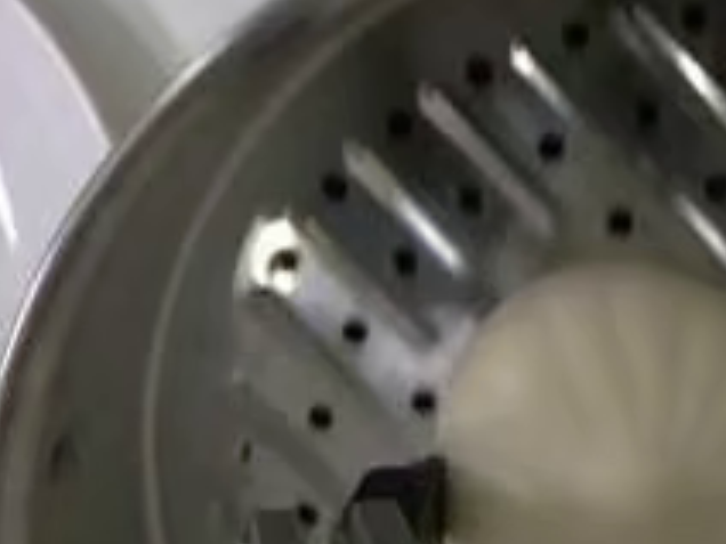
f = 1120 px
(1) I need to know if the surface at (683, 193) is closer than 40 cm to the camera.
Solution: yes
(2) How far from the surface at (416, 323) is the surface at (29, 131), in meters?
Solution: Around 0.214 m.
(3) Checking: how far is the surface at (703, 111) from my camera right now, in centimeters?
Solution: It's 25.8 cm away.
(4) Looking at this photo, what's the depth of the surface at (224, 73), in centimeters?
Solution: I'd estimate 21.9 cm.
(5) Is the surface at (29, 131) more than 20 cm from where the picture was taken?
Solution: yes
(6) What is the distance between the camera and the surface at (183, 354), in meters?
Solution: 0.290 m or so.
